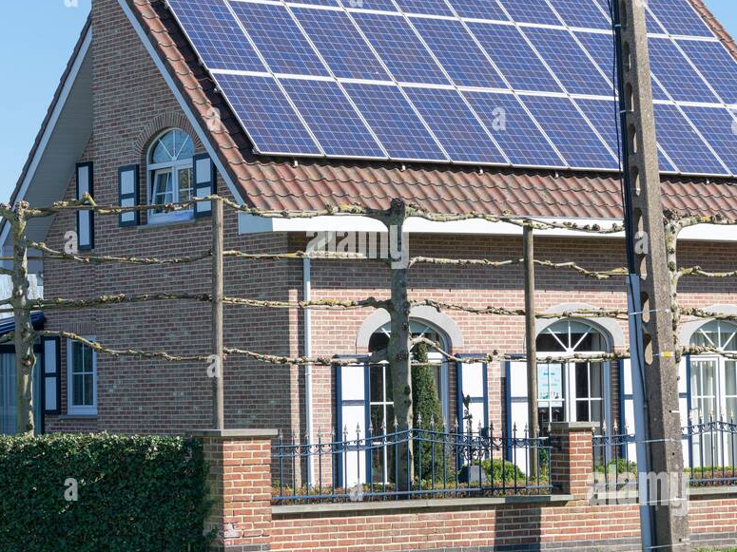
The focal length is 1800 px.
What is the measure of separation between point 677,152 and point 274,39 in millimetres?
6553

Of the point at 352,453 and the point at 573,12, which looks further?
the point at 573,12

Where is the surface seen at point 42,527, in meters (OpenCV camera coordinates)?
(-3.46, 2.67, 18.99)

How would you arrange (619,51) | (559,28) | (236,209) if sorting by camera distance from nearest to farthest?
(619,51)
(236,209)
(559,28)

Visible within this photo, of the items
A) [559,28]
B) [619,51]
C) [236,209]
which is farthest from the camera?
[559,28]

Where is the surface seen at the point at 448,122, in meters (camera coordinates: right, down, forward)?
(1.13, -2.18, 25.41)

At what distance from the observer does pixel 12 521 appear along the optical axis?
19.2m

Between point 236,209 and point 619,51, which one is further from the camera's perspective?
point 236,209

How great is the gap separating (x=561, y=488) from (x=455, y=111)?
6985 millimetres

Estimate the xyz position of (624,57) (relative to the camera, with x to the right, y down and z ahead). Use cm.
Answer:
(275, -235, 1933)

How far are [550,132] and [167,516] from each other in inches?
407

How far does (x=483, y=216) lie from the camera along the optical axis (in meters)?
22.7

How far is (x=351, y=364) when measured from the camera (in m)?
21.8

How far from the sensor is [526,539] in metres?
20.2

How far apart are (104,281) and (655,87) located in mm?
9123

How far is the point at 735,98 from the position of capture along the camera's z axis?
2914cm

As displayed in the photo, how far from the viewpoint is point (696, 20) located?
30690mm

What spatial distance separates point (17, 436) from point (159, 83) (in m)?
7.66

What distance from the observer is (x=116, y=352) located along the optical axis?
21.4 metres

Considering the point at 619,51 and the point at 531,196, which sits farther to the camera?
the point at 531,196

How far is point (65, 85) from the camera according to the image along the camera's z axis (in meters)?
28.2

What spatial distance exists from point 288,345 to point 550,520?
4.83m

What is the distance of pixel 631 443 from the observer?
22.7m
